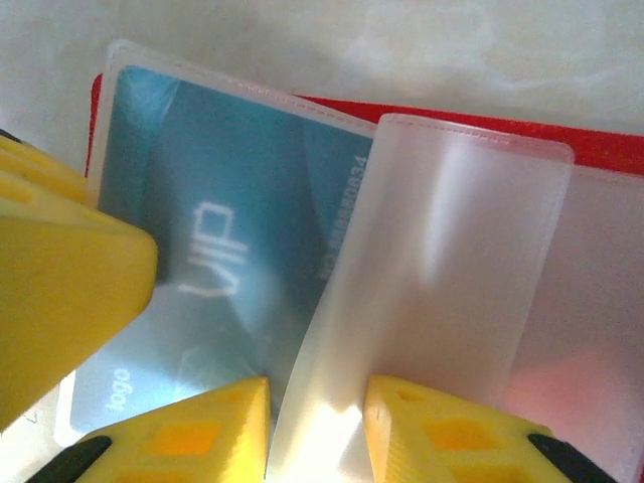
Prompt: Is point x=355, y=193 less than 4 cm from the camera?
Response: no

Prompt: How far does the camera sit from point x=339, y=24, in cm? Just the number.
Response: 9.1

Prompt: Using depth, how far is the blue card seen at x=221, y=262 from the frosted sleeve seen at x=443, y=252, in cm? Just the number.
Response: 4.6

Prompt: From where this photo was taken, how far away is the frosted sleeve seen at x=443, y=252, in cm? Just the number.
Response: 7.6

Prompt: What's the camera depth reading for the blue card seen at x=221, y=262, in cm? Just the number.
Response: 8.5

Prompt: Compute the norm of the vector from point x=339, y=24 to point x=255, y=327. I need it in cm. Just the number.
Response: 7.1

